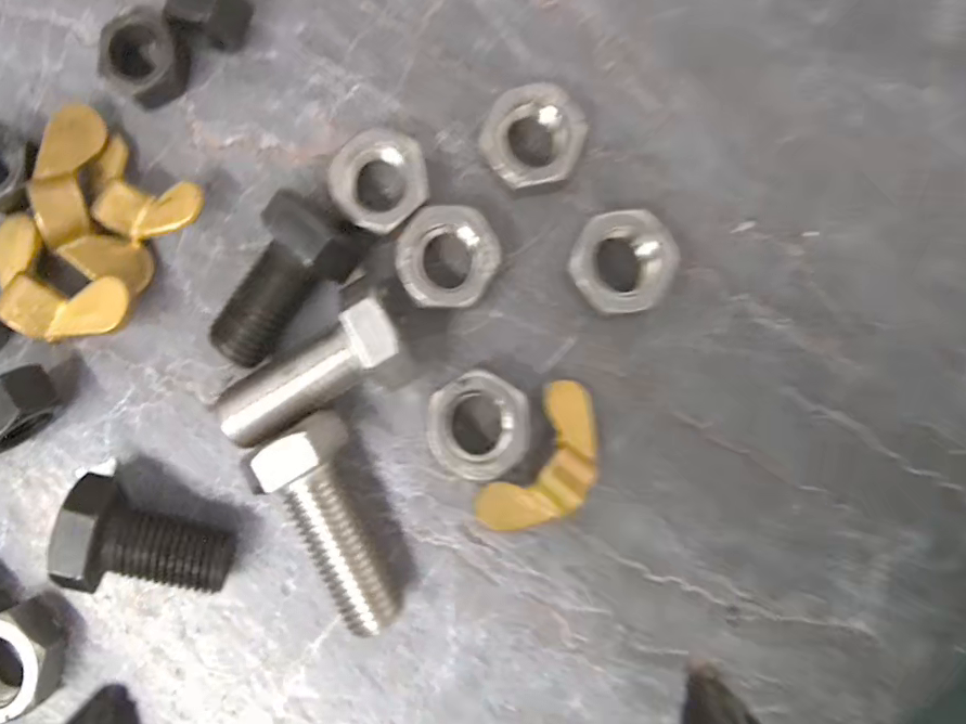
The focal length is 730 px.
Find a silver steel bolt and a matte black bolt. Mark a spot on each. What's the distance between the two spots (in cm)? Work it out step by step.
Silver steel bolt: at (293, 464), depth ≈ 17.0 cm
Matte black bolt: at (314, 251), depth ≈ 17.3 cm
Gap in the image plane ≈ 4.6 cm
Depth gap = 17.3 - 17.0 = 0.3 cm
Total distance = sqrt(gap in the image plane^2 + depth gap^2) = sqrt(4.6^2 + 0.3^2) = 4.6 cm
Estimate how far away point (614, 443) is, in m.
0.186
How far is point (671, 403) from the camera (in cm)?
18.6
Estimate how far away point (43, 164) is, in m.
0.190
